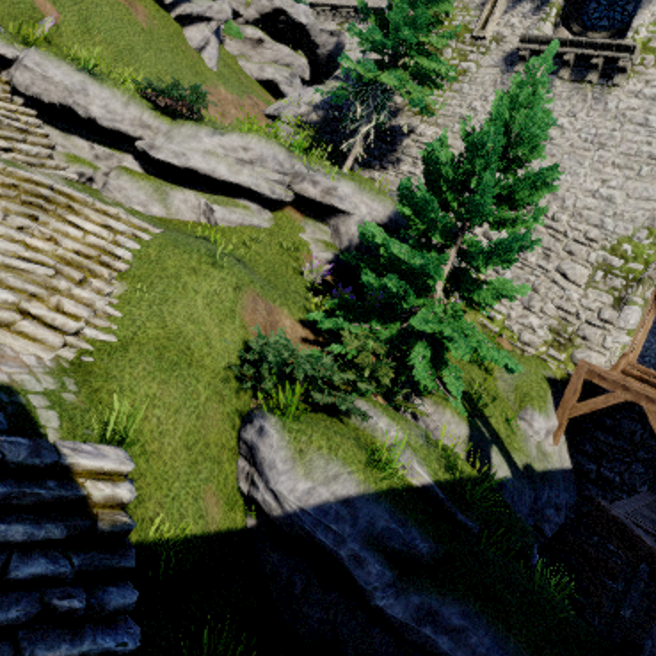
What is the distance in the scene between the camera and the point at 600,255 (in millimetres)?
16822

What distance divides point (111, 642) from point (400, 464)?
4.23 m

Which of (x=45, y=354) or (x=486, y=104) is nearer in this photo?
(x=45, y=354)

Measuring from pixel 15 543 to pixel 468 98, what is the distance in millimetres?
19993

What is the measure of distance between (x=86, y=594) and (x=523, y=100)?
10.4m

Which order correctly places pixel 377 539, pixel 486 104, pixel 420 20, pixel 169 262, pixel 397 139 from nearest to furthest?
pixel 377 539 → pixel 169 262 → pixel 420 20 → pixel 486 104 → pixel 397 139

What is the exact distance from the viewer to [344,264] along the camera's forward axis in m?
15.2

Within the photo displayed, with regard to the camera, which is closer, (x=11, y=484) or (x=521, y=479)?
(x=11, y=484)

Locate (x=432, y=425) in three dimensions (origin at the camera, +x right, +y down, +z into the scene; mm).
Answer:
(2166, 1896, 11894)

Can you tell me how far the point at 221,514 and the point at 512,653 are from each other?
404 centimetres

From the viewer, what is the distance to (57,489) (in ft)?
19.9

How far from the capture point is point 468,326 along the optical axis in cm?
1124

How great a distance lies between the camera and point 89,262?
9.91 metres

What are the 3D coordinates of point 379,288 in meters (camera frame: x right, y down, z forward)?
(0.99, -0.78, 10.57)

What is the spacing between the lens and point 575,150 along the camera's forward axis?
1770cm

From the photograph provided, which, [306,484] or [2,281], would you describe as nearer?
[306,484]

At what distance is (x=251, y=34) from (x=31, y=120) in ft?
63.5

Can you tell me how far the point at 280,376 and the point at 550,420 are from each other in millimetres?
7500

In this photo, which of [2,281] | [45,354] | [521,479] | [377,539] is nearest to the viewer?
[377,539]

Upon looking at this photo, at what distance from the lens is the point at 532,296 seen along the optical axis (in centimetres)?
1735

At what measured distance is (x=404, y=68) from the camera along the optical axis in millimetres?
19183

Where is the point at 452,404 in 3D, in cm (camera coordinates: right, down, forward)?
(260, 150, 1201)

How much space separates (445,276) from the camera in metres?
11.4
